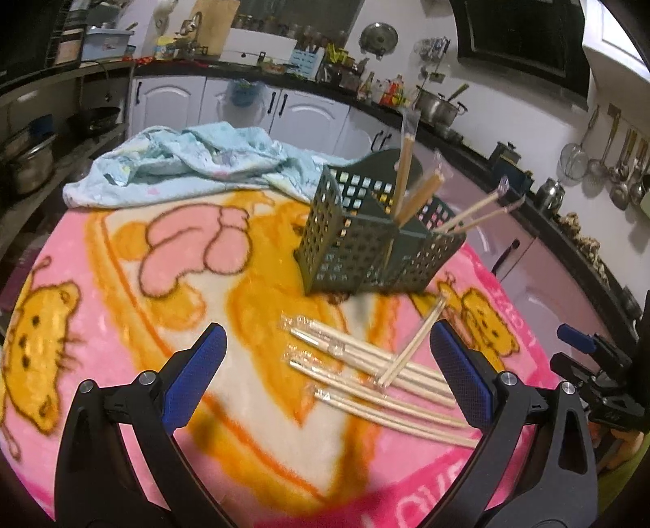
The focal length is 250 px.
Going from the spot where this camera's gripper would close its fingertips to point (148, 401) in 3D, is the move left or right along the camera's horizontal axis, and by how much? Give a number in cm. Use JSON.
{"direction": "left", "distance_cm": 5.2}

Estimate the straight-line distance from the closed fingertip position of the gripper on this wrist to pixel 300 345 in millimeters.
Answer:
102

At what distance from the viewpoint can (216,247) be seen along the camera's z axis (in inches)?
10.81

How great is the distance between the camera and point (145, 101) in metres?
0.855

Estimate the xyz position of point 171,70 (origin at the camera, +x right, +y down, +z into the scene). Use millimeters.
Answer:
(-771, -947, 809)

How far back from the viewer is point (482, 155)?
3.524ft

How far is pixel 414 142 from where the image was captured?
0.826m

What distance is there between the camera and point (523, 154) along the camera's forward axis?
83.9 centimetres

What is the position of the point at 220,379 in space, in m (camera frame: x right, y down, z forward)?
(-0.082, 0.096, 0.169)

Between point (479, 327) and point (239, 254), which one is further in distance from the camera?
point (479, 327)

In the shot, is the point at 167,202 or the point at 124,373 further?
the point at 167,202

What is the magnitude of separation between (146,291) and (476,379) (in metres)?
0.262

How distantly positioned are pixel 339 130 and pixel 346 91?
488 millimetres

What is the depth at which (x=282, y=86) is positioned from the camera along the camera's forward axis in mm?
1078

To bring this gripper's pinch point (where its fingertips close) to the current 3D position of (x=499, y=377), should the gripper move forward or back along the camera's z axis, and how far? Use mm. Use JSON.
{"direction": "back", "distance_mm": 67}

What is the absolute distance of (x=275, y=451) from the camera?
0.459ft

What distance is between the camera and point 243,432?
144mm

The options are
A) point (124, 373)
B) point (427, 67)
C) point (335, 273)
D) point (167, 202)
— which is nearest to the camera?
point (124, 373)

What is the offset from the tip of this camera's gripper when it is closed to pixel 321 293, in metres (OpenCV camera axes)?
(-0.003, 0.004, 0.148)

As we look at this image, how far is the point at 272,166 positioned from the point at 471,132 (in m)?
1.286

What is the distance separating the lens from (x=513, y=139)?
0.875m

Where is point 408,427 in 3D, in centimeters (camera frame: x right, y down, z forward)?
(7.5, 15.2, 17.9)

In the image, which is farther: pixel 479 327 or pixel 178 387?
pixel 479 327

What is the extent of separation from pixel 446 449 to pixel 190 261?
331mm

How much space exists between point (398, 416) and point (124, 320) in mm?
264

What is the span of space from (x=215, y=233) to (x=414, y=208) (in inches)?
9.13

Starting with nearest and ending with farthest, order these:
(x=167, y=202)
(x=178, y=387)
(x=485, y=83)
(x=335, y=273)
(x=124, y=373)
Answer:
(x=178, y=387) < (x=124, y=373) < (x=335, y=273) < (x=167, y=202) < (x=485, y=83)
